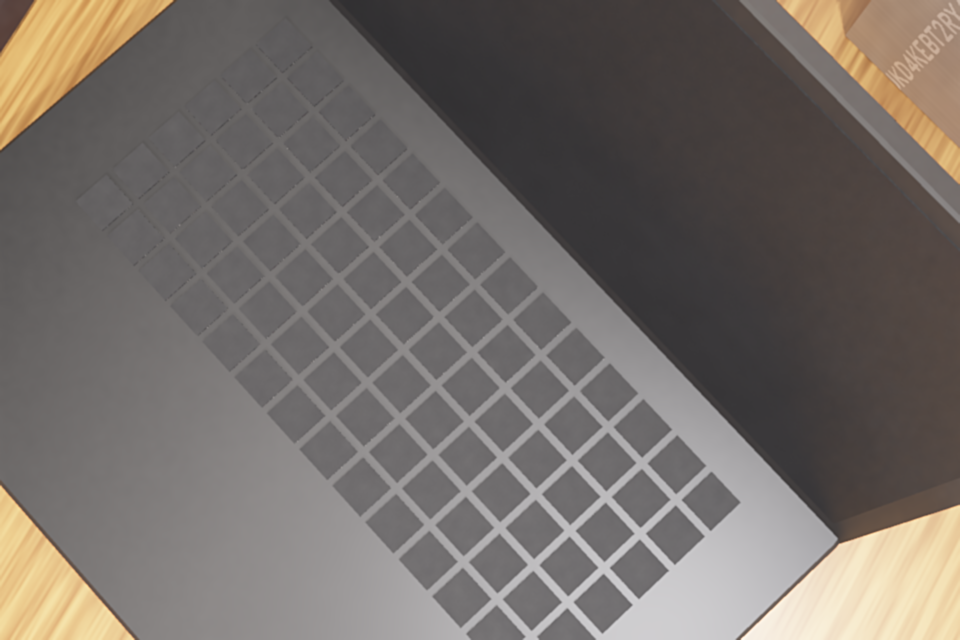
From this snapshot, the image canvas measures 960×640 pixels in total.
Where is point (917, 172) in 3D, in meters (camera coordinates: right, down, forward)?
(0.110, -0.037, 0.360)

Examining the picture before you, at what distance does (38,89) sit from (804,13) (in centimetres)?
31.6

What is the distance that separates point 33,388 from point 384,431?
138mm

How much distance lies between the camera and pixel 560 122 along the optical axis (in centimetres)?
49.0

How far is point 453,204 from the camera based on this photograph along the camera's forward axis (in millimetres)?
564

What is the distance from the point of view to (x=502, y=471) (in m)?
0.550

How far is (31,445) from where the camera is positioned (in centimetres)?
55.2

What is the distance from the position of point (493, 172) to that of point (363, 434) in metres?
0.115

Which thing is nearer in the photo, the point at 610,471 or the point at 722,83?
the point at 722,83

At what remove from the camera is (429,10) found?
0.510 metres

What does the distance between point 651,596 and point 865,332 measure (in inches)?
6.37

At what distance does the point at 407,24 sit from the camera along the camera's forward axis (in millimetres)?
533

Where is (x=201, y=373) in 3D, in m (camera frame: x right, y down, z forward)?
(-0.108, 0.021, 0.556)

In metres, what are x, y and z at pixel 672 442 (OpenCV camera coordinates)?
(0.074, 0.047, 0.551)

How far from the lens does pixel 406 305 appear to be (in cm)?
55.9

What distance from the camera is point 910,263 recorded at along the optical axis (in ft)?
1.267

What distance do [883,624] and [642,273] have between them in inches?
6.68

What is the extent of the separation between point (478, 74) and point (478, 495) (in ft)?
0.523

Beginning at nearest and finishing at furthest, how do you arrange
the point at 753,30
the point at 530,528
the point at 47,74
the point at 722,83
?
the point at 753,30 → the point at 722,83 → the point at 530,528 → the point at 47,74

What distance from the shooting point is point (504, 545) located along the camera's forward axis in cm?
54.6

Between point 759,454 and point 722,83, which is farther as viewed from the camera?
point 759,454

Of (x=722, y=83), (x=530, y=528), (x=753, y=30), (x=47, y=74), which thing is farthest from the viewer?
(x=47, y=74)

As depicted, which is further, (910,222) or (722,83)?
(722,83)
